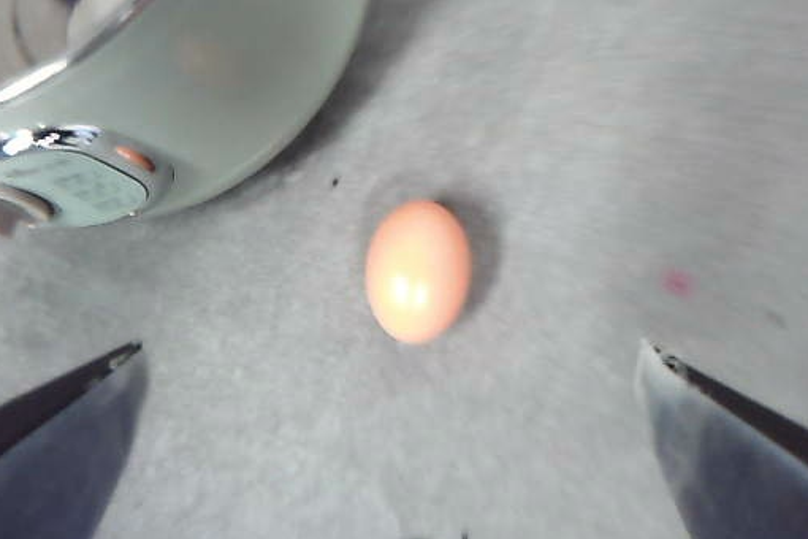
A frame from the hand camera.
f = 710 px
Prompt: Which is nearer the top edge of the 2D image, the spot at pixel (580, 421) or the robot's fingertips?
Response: the robot's fingertips

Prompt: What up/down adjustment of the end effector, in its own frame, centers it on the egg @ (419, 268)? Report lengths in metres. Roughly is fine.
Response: down 0.05 metres

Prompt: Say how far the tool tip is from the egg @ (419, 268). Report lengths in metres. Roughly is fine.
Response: 0.15 metres

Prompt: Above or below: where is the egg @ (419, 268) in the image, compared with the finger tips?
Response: above

